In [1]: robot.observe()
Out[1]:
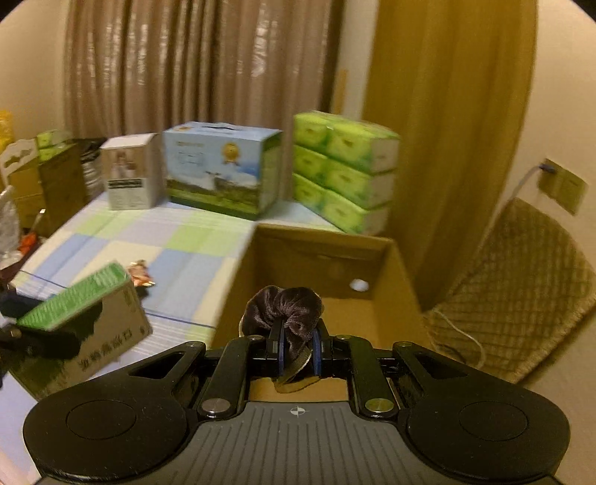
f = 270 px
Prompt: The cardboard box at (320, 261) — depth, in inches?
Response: 17.6 inches

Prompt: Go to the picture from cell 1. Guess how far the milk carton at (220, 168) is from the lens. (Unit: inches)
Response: 24.6 inches

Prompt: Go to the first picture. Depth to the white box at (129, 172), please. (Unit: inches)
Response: 24.0 inches

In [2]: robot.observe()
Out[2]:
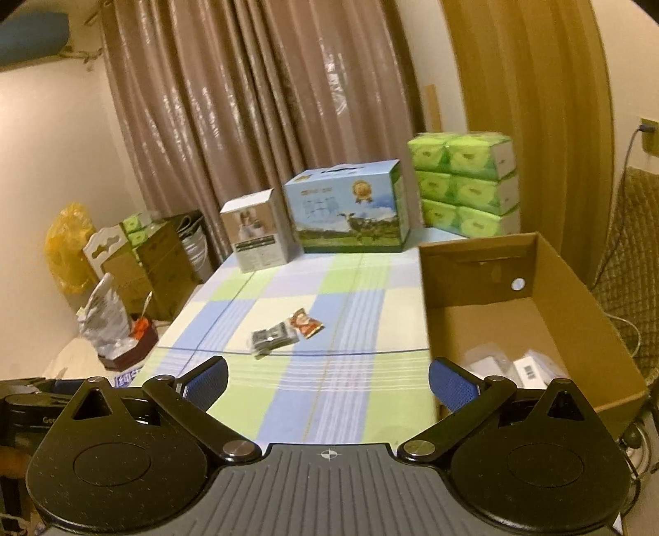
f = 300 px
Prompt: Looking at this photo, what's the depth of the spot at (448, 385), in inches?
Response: 4.2 inches

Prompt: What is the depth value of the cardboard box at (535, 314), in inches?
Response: 17.9 inches

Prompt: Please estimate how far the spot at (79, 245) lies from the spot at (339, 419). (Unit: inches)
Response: 64.7 inches

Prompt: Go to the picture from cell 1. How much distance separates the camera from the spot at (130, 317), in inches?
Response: 6.8 inches

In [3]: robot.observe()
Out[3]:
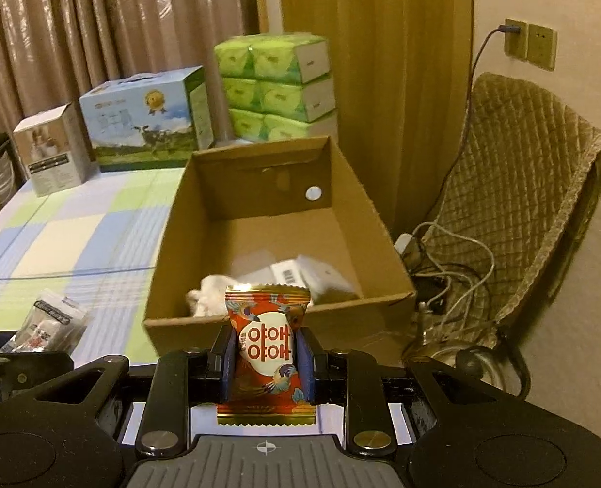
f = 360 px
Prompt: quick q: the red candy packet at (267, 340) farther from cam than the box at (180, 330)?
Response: no

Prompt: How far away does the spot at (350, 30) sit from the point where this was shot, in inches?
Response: 29.9 inches

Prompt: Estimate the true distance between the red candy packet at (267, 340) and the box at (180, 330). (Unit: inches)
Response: 6.0 inches

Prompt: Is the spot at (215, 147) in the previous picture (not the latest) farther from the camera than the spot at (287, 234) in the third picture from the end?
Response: yes

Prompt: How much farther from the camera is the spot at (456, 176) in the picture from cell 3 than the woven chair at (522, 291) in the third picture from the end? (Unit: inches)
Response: 15.2 inches

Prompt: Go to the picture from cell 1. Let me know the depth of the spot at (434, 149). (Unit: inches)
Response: 26.2 inches

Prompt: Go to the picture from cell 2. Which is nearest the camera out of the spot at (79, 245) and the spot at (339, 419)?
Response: the spot at (339, 419)

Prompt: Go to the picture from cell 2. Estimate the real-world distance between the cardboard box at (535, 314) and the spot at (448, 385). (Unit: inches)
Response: 18.6 inches

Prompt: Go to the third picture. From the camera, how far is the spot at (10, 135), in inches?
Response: 54.4 inches

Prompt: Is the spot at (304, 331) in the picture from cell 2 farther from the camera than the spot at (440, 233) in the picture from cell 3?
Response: no

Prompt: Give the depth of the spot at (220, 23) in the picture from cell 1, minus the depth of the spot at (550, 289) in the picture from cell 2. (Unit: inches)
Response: 26.4 inches

